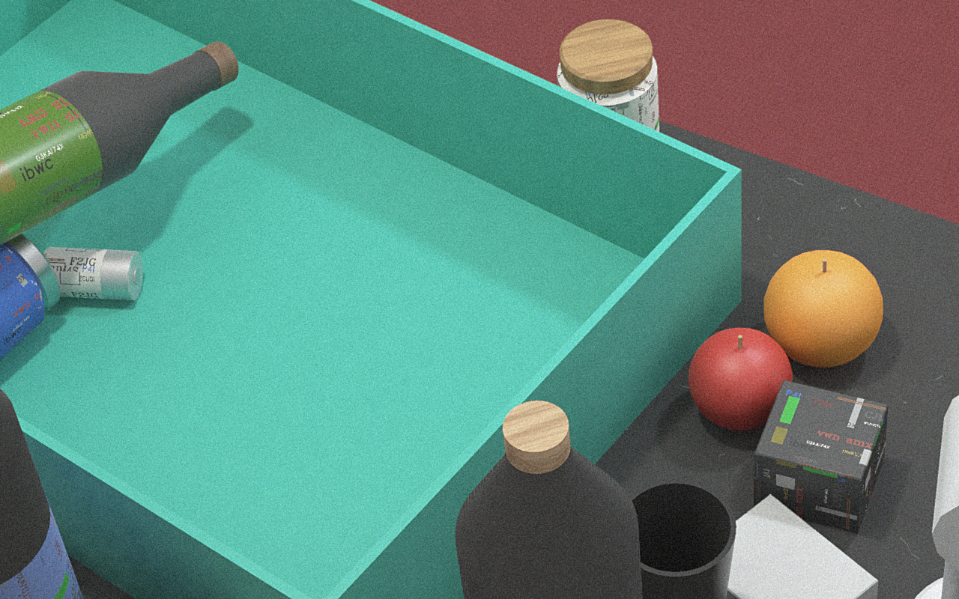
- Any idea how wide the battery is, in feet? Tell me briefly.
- The width across the battery works out to 0.1 feet.
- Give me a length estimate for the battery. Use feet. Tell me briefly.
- Lengthwise, the battery comes in at around 0.2 feet.
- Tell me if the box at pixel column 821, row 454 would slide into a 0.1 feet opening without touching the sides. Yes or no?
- No.
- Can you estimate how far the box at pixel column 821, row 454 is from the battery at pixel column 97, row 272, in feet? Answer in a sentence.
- The Euclidean distance from the battery at pixel column 97, row 272 to the box at pixel column 821, row 454 measures 1.6 feet.
